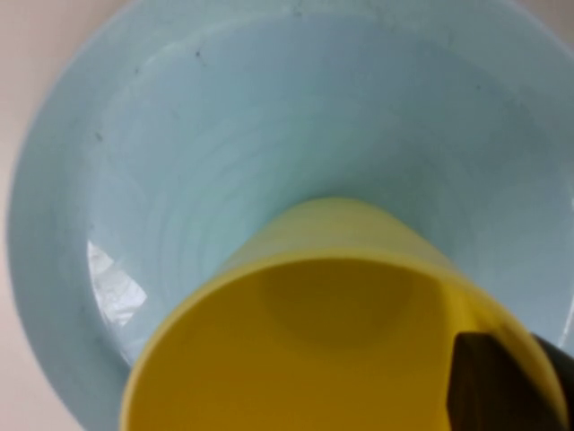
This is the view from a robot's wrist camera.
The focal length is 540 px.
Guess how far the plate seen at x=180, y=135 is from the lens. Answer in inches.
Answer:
Approximately 7.1 inches.
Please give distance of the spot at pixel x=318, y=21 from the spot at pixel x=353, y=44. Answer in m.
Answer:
Approximately 0.013 metres.
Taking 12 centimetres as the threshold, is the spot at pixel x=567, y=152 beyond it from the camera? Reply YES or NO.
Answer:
YES.
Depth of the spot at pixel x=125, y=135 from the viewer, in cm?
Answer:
Approximately 18.2 centimetres.
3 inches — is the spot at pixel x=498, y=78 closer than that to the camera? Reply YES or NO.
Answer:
NO.
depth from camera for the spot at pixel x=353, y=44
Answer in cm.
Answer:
Approximately 16.6 centimetres.
